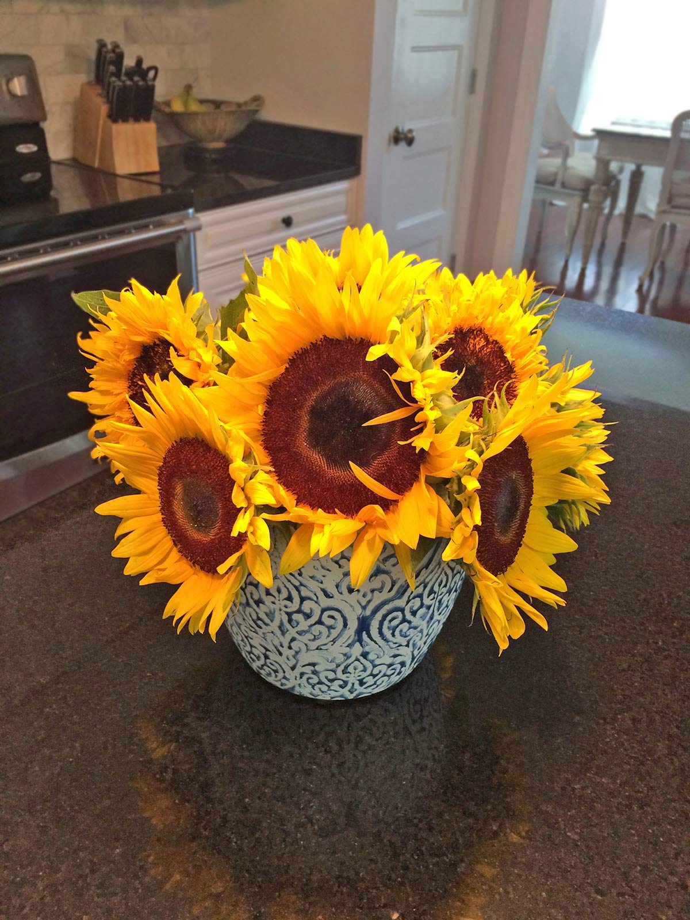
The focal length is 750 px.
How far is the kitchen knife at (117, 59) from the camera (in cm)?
218.4
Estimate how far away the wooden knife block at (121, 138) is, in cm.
219.1
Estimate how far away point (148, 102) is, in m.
2.18
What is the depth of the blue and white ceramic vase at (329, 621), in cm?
55.5
